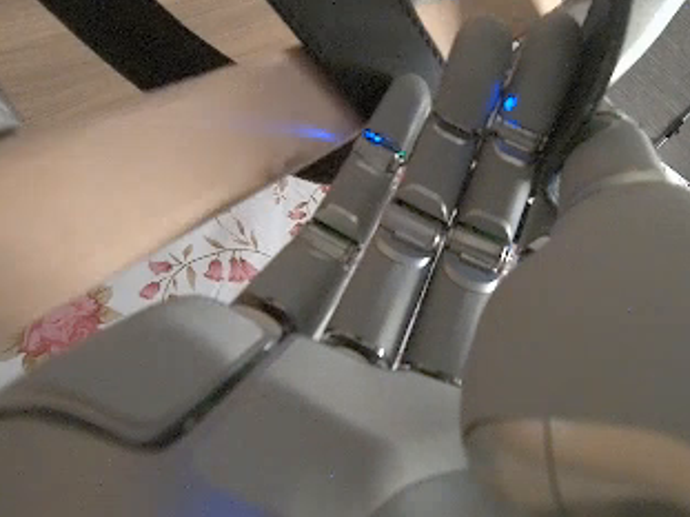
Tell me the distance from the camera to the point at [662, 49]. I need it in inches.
The camera is 68.5 in from the point at [662, 49].

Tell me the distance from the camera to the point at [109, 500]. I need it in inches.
The camera is 2.2 in from the point at [109, 500].

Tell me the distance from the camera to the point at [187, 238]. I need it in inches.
The camera is 22.4 in from the point at [187, 238].

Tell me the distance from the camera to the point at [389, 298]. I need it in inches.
The camera is 3.9 in from the point at [389, 298].

